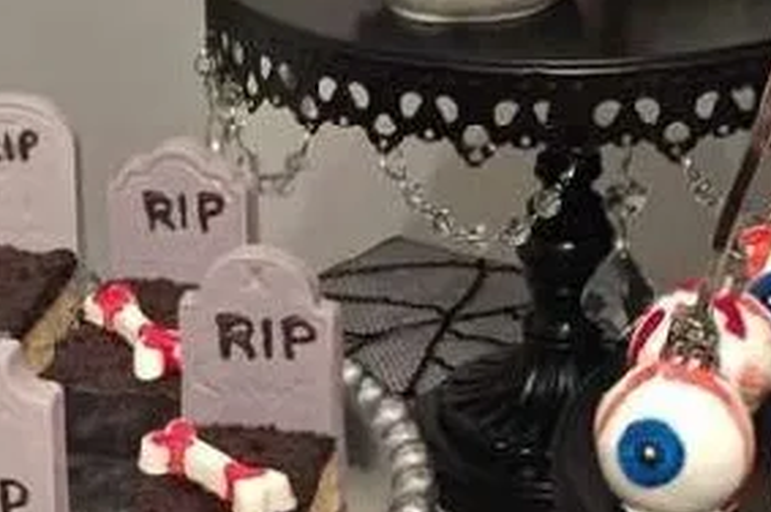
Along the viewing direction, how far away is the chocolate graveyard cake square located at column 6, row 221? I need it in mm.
1044 mm

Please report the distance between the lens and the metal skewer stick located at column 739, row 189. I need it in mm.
915 mm

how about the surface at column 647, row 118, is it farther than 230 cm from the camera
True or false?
false

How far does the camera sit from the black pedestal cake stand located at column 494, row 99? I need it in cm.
96.8 cm

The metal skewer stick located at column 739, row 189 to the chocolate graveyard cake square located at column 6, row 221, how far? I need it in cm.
24.8 cm

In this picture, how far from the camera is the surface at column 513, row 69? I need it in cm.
96.1 cm

